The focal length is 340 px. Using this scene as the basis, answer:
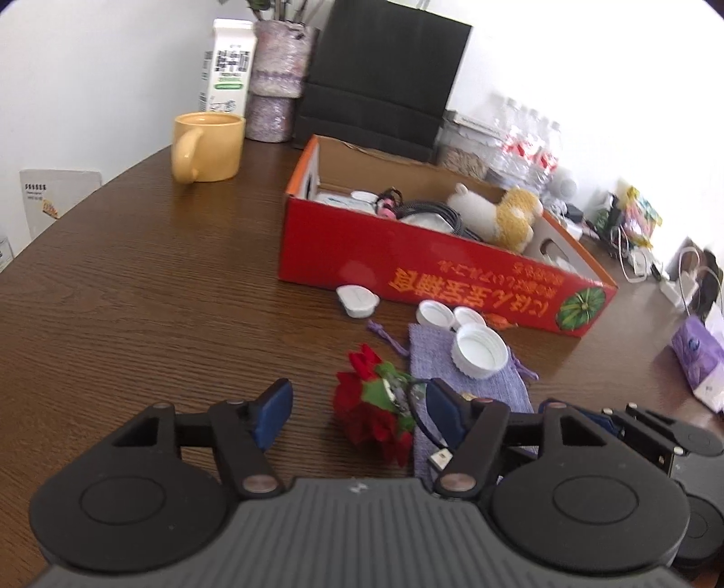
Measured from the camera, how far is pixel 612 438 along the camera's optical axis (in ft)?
0.220

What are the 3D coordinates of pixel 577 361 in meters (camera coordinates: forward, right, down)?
(0.278, 0.213, 0.059)

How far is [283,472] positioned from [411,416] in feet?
0.222

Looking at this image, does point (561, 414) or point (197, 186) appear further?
point (197, 186)

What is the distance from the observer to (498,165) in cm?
65.1

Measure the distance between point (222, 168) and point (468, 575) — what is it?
17.38 inches

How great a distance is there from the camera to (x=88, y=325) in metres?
0.172

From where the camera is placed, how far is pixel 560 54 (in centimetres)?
51.0

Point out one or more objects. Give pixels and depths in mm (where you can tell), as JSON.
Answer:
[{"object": "yellow mug", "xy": [206, 147], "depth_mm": 341}, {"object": "red cloth flower", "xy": [373, 415], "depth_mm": 145}, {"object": "desk", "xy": [135, 289], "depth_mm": 210}, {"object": "short black cable", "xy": [416, 415]}, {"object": "milk carton", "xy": [228, 67], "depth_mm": 429}]

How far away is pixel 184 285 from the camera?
0.227 meters

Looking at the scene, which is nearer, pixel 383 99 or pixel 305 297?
pixel 305 297

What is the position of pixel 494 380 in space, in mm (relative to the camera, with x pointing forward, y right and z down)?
(224, 96, 56)

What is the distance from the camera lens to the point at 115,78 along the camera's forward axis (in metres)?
0.518

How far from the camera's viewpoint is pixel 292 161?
508 mm

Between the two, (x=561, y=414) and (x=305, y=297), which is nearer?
(x=561, y=414)

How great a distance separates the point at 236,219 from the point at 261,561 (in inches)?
12.80

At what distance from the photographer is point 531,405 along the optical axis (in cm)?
22.0

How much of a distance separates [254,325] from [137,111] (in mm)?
756
